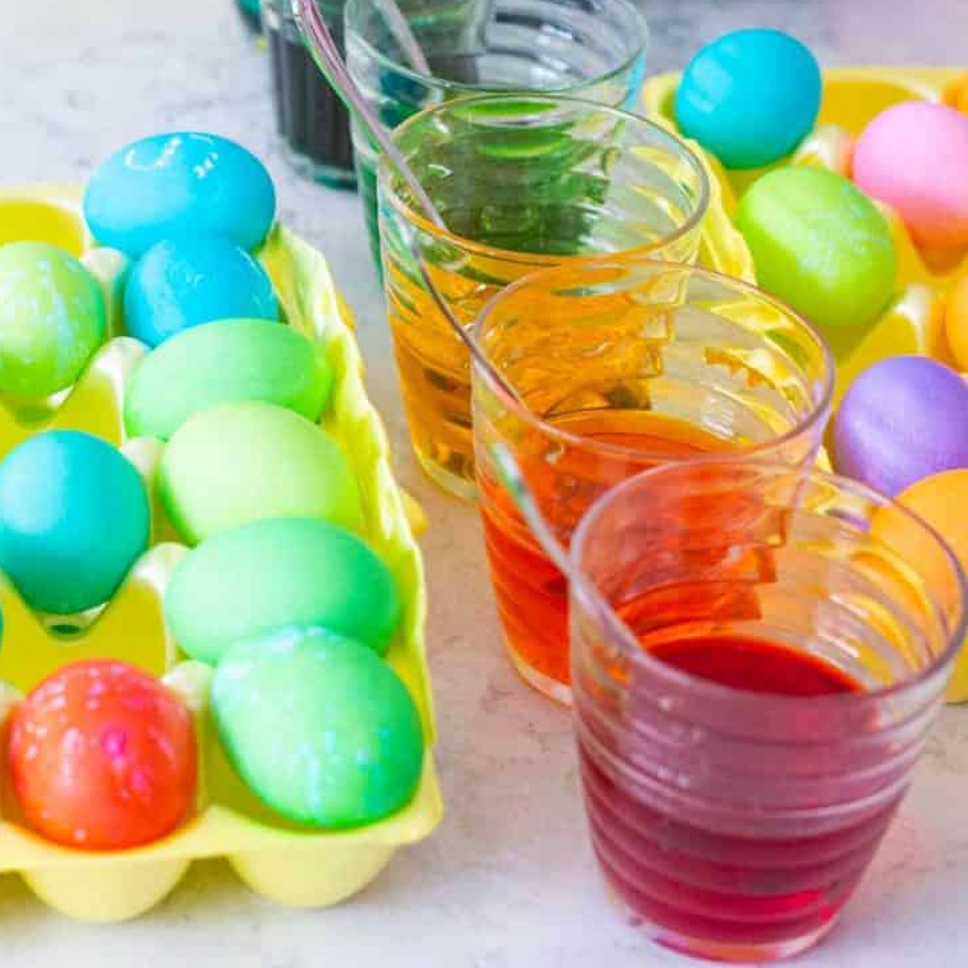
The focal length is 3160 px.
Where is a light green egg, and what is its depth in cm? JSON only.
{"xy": [319, 727], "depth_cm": 72.1}
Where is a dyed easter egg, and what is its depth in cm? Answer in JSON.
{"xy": [281, 587], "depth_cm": 75.3}
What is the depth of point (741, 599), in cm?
74.6
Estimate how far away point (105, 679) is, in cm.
73.1
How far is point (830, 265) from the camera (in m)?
0.91
